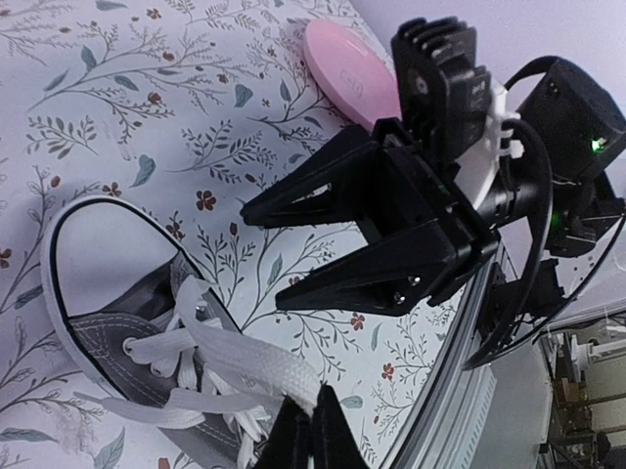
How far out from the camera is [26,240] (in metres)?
0.141

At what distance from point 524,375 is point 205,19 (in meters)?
0.828

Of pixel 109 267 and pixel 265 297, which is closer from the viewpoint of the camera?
pixel 109 267

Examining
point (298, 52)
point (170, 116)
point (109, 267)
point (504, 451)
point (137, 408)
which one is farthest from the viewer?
point (504, 451)

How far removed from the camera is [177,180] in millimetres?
221

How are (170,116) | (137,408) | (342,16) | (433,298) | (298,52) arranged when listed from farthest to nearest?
(342,16)
(298,52)
(170,116)
(433,298)
(137,408)

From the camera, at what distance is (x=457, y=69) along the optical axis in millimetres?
93

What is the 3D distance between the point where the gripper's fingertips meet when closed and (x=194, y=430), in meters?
0.072

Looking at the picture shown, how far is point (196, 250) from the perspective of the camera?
0.215 meters

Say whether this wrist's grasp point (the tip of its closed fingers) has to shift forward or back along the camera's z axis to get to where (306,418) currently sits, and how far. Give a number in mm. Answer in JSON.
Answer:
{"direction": "back", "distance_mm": 18}

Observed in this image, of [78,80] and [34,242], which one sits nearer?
[34,242]

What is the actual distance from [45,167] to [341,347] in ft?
0.852

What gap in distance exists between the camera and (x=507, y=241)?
2.270ft

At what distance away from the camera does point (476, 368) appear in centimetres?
42.1

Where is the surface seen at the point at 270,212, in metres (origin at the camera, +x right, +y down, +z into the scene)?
(-0.021, -0.009, 0.174)

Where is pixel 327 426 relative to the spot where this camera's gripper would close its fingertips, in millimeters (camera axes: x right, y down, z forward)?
(4, -5, -24)

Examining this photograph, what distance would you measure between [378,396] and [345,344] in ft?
0.210

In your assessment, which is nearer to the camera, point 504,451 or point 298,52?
point 298,52

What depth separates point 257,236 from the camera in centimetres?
25.2

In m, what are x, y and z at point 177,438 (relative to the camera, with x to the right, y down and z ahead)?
(-0.060, 0.095, 0.124)

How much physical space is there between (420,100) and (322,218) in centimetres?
9.8

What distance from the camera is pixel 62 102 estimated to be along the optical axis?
175 mm

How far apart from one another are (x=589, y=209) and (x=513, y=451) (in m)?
0.535

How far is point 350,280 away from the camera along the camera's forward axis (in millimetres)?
141

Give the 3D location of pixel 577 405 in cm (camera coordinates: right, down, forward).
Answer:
(352.1, 230.4, 298.4)

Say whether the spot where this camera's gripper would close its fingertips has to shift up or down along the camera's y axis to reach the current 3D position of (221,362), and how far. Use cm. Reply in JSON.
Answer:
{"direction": "up", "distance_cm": 1.8}

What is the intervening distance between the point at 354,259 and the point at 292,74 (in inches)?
11.45
